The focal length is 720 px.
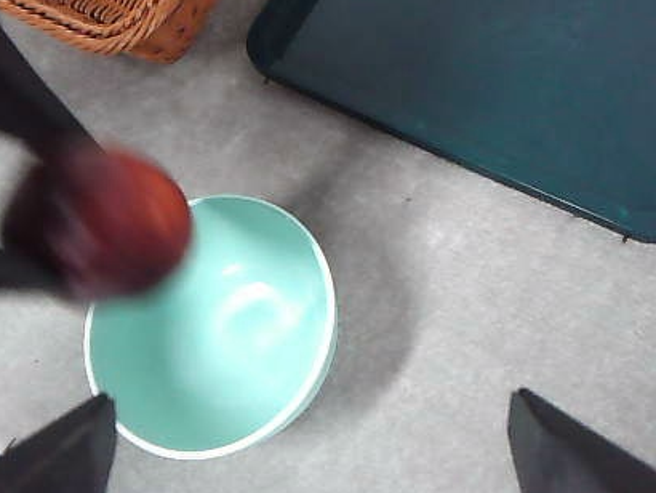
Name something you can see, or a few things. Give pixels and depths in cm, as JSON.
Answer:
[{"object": "plum", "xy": [116, 224], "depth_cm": 20.9}, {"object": "dark green tray", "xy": [540, 34], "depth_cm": 38.0}]

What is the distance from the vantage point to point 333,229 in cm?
37.8

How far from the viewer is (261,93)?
42.1 centimetres

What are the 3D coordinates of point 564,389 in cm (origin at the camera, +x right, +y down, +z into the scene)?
(10.3, 6.3, 31.9)

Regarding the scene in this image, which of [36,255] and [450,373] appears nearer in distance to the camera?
[36,255]

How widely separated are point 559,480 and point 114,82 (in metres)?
0.415

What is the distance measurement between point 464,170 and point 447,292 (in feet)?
0.213

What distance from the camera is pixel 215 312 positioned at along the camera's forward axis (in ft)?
1.245

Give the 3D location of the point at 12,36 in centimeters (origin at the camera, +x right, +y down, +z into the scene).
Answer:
(-22.0, -14.6, 49.8)

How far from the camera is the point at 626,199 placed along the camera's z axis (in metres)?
0.337

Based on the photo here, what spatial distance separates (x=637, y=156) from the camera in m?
0.343

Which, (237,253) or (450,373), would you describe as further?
(237,253)

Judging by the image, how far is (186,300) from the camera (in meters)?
0.372

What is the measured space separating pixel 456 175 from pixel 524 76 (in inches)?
2.47

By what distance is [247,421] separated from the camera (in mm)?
331

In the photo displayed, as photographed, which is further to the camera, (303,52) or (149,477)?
(303,52)

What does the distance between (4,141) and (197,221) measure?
193 mm

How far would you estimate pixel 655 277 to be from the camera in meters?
0.325
